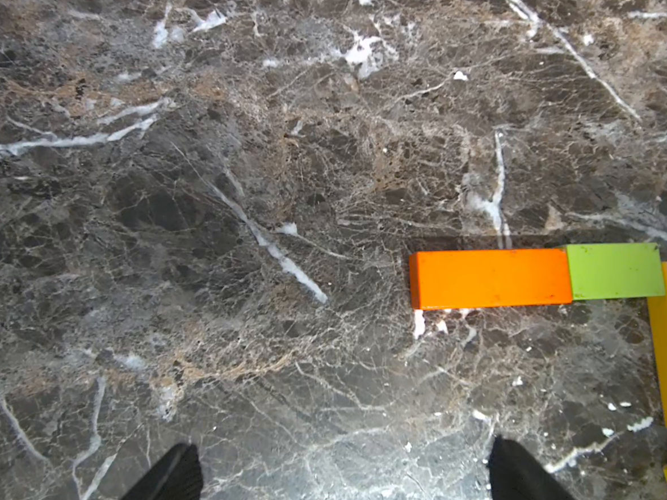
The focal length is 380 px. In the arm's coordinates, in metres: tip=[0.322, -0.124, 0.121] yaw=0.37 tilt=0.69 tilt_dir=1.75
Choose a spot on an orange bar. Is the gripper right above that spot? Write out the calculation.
Orange bar: pixel (482, 278)
Where the gripper would land: (307, 391)
Error right in the picture ≈ 0.093 m
Error up in the picture ≈ 0.054 m
Picture right, in the arm's axes = (cos(yaw), sin(yaw)) = (cos(0.37), sin(0.37)) = (0.932, 0.362)
Picture up, in the arm's axes = (-sin(yaw), cos(yaw)) = (-0.362, 0.932)
Move = error right × picture right + error up × picture up = 0.093 × (0.932, 0.362) + 0.054 × (-0.362, 0.932) = (0.067, 0.084) m
New position = tip + move = (0.322, -0.124) + (0.067, 0.084) = (0.389, -0.040) m
Length of the move = √(0.067² + 0.084²) = 0.107 m
Lined up (within 0.02 m)? 0.107 ≥ 0.02, so no
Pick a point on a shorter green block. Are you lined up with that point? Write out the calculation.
Shorter green block: pixel (615, 271)
Where the gripper would land: (307, 391)
Error right in the picture ≈ 0.174 m
Error up in the picture ≈ 0.058 m
Picture right, in the arm's axes = (cos(yaw), sin(yaw)) = (cos(0.37), sin(0.37)) = (0.932, 0.362)
Picture up, in the arm's axes = (-sin(yaw), cos(yaw)) = (-0.362, 0.932)
Move = error right × picture right + error up × picture up = 0.174 × (0.932, 0.362) + 0.058 × (-0.362, 0.932) = (0.141, 0.117) m
New position = tip + move = (0.322, -0.124) + (0.141, 0.117) = (0.463, -0.007) m
Length of the move = √(0.141² + 0.117²) = 0.183 m
Lined up (within 0.02 m)? 0.183 ≥ 0.02, so no
